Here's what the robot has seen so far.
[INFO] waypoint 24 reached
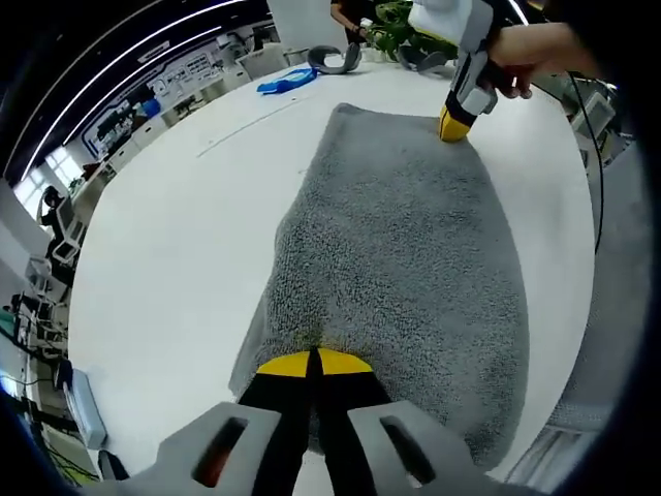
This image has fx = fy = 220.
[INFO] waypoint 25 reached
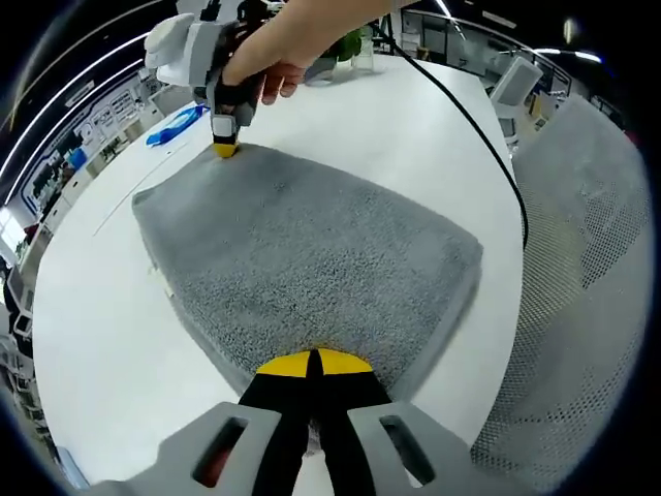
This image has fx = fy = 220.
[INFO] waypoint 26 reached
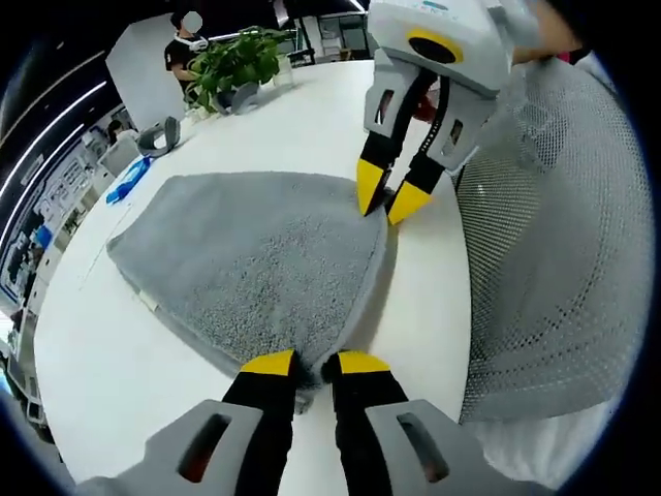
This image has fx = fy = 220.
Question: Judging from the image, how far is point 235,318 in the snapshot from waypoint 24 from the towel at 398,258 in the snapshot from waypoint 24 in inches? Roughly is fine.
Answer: Looks like 5 in.

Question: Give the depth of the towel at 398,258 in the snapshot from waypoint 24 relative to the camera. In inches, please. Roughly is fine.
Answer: Roughly 5 in from the viewpoint.

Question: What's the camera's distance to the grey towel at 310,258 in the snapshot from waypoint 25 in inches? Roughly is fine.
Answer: 6 in from the camera.

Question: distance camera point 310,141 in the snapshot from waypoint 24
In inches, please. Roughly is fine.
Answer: About 10 in.

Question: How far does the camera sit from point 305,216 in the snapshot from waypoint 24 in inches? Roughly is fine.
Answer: Maybe 6 in.

